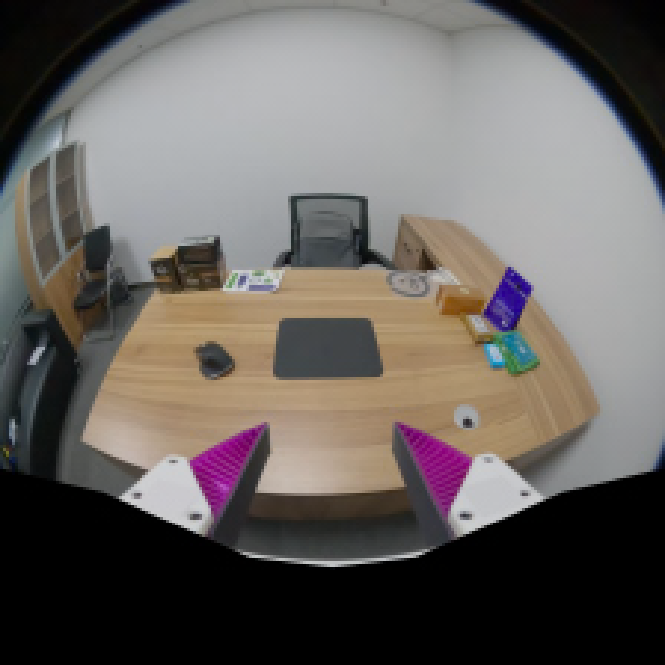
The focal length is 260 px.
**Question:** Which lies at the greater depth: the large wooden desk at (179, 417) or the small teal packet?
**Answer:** small teal packet

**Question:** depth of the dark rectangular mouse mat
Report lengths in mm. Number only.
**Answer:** 645

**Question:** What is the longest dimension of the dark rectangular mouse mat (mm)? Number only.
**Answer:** 254

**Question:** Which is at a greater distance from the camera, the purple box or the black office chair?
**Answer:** black office chair

